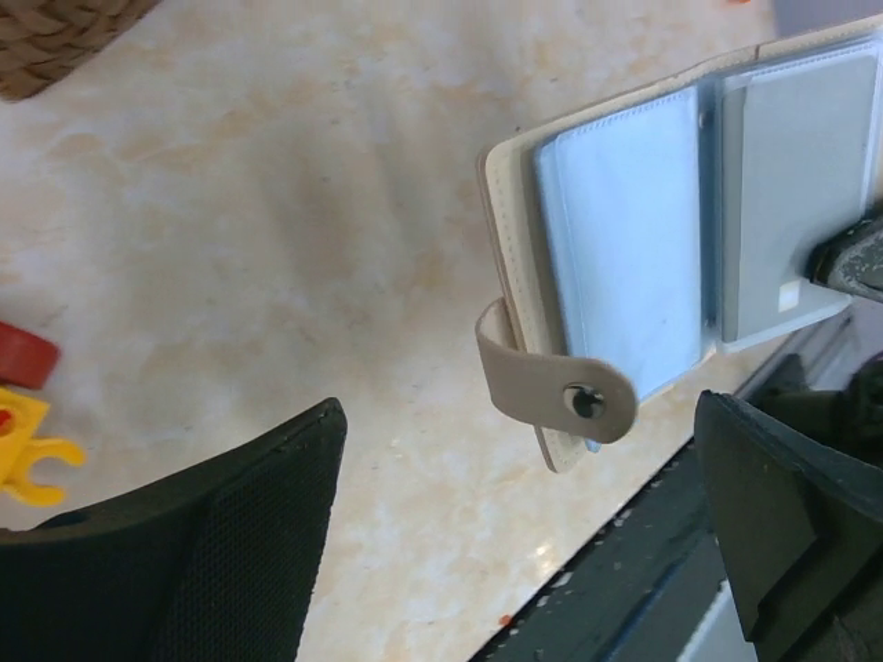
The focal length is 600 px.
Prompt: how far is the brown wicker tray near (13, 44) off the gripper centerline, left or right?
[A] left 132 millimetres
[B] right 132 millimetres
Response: [A] left 132 millimetres

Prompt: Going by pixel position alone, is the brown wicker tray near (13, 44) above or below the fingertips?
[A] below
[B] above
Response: [B] above

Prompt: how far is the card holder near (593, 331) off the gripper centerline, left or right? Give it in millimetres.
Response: right 18 millimetres

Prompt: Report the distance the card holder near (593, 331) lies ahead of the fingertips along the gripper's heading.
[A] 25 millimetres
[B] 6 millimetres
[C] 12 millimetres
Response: [A] 25 millimetres

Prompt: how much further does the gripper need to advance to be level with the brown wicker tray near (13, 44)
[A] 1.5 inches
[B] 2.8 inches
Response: [B] 2.8 inches

